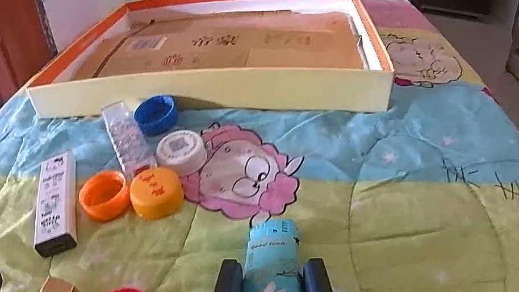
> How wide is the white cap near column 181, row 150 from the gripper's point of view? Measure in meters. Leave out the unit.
0.029
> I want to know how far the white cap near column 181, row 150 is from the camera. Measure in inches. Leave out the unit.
7.9
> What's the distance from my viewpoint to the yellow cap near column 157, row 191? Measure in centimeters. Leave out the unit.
17.8
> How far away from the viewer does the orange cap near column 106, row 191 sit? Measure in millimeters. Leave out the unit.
189
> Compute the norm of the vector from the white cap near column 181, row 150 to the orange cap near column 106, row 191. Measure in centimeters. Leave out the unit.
5.2
